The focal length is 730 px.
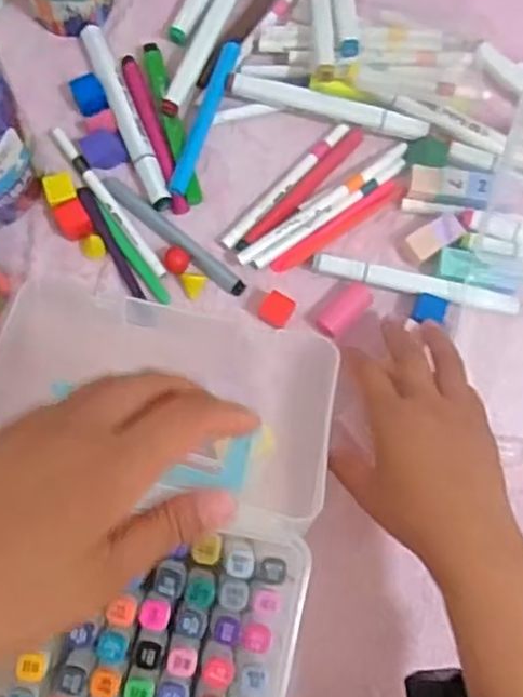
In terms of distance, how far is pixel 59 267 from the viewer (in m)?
0.519

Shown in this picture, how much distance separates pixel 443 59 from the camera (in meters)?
0.561

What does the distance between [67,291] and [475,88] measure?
13.08 inches

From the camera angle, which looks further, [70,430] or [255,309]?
[255,309]

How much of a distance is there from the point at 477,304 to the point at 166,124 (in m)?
0.258

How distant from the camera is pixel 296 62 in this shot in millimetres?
556

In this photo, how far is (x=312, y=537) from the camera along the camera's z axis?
502 mm

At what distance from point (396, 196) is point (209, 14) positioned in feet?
0.638

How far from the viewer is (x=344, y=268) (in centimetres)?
52.5

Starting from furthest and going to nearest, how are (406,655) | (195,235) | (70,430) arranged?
(195,235) > (406,655) > (70,430)

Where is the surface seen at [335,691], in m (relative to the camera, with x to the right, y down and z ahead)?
(0.050, 0.230, 0.482)

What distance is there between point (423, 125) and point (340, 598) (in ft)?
1.115

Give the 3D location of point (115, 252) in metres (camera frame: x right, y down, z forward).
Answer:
(-0.104, -0.068, 0.522)

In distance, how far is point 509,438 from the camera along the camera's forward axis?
521mm

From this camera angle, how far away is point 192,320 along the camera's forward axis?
51.7cm

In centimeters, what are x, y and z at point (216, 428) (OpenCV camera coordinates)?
(-1.8, 3.2, 28.7)

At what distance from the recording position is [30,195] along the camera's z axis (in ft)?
1.727

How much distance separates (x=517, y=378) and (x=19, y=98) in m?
0.414

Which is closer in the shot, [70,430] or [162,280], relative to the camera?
[70,430]

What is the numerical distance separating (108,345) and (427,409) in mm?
217

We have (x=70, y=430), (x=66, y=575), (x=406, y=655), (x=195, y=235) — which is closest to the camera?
(x=66, y=575)

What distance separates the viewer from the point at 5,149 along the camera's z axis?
1.484 feet

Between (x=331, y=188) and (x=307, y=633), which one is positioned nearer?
(x=307, y=633)
